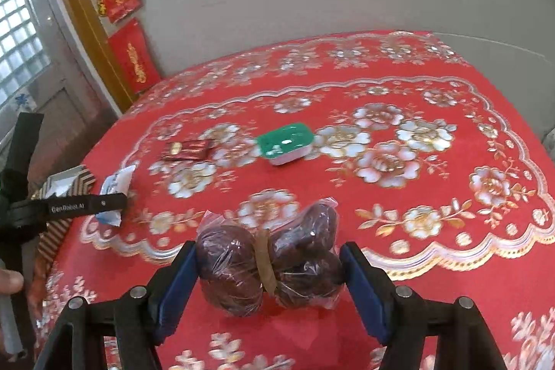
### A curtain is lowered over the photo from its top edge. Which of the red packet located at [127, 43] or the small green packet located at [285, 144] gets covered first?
The red packet

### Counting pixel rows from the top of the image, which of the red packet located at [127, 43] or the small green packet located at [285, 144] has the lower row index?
The red packet

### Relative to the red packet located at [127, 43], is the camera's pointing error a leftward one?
No

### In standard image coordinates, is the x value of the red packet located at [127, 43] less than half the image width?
Yes

